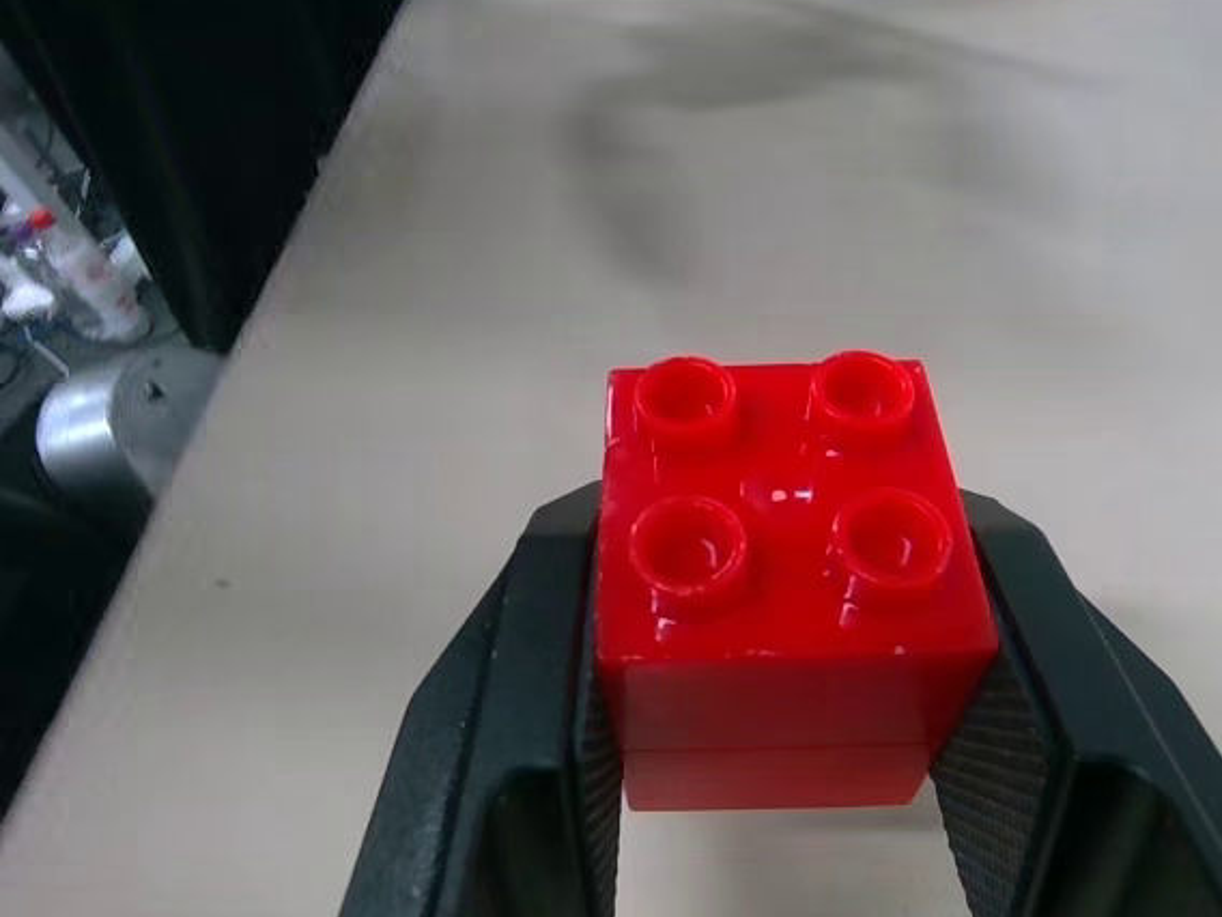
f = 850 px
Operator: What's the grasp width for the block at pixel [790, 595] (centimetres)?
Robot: Roughly 3.1 cm.
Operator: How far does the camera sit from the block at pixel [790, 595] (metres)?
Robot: The camera is 0.067 m from the block at pixel [790, 595].
